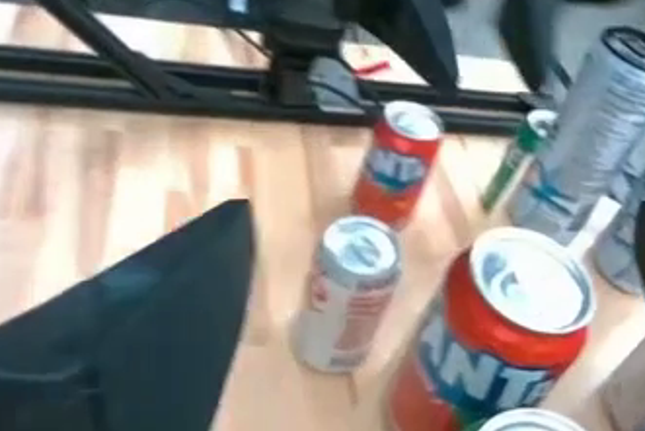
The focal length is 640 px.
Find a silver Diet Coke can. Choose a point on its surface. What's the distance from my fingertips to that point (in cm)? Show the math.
Where the fingertips would meet: at (463, 231), depth ≈ 10.9 cm
Silver Diet Coke can: at (355, 270), depth ≈ 43.0 cm
Ahead = object depth − fingertip depth = 43.0 − 10.9 = 32.1 cm
Right of the fingertips ≈ -4.2 cm
Down from the fingertips ≈ 8.1 cm
Total distance = √(ahead² + right² + down²) = √(32.1² + (-4.2)² + 8.1²) = 33.4 cm
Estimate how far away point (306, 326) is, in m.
0.47
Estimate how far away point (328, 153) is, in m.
0.70
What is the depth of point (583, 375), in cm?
38.2
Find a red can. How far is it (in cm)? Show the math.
Location: (503, 332)
Opposite edges: (423, 322), (550, 387)
Size in pixels = √((550 − 423)² + (387 − 322)²) = 143 px
Physical size ≈ 6.0 cm
Distance = focal length × physical size ÷ size in pixels = 640 × 6.0 ÷ 143 = 26.9 cm
